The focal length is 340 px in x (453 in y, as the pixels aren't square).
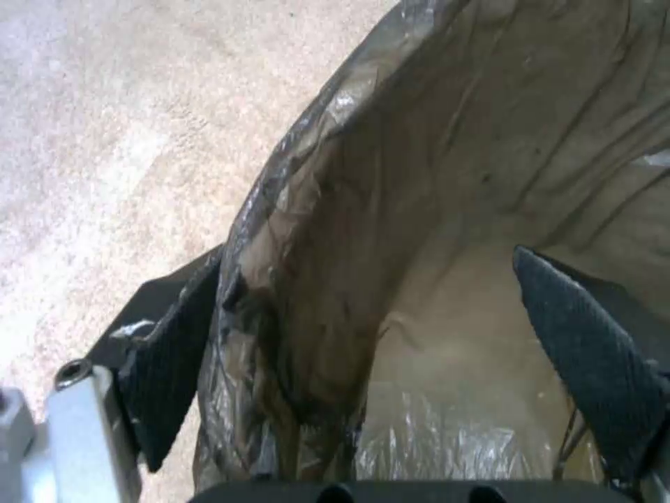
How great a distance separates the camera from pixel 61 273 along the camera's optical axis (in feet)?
1.134

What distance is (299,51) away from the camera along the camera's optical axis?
0.421 metres

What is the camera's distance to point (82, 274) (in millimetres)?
348

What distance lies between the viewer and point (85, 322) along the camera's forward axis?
1.091ft

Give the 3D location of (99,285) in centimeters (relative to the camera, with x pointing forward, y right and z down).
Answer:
(34.7, -24.0, 2.3)

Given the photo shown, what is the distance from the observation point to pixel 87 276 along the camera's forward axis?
0.348 m

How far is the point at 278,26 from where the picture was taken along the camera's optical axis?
16.97 inches

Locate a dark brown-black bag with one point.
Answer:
(447, 175)

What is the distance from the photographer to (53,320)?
0.327m

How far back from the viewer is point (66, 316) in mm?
330
